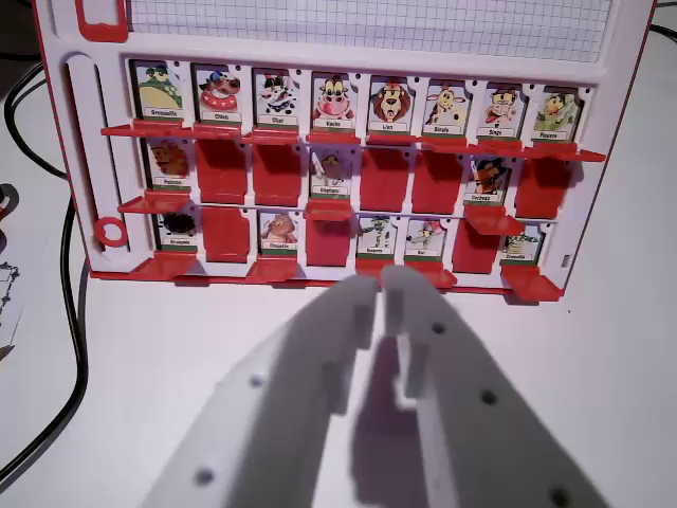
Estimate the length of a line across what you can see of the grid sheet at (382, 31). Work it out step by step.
Real size ≈ 24.3 cm
Opposite edges: (135, 31), (603, 31)
Size in the image = 603 − 135 = 468 px
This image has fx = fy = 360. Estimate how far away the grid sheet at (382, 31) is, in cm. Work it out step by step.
Depth = focal length × real size / size in the image = 360 × 24.3 / 468 = 18.7 cm
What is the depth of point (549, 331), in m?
0.247
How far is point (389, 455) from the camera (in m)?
0.208
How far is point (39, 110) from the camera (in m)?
0.292
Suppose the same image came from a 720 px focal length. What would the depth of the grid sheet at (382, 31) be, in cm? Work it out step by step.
Depth = focal length × real size / size in the image = 720 × 24.3 / 468 = 37.4 cm
